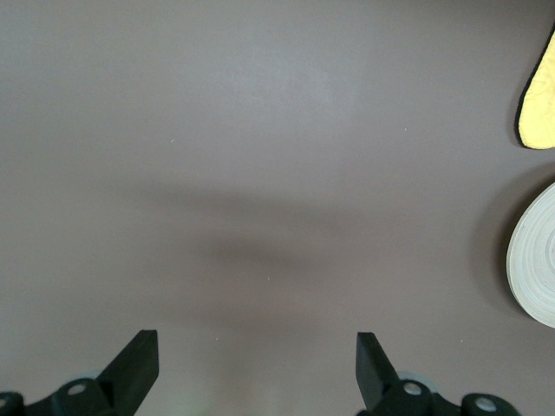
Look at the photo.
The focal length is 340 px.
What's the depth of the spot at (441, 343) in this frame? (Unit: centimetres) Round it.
Somewhere near 62 centimetres.
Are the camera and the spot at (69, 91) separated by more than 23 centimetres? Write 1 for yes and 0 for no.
1
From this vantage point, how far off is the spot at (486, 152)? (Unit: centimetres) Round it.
Looks like 55 centimetres.
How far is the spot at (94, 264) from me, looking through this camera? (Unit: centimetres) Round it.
57 centimetres, roughly.
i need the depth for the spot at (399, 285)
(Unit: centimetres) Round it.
59 centimetres from the camera.
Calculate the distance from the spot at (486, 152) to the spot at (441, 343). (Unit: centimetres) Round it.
About 35 centimetres apart.
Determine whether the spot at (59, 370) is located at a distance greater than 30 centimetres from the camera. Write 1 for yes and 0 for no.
1
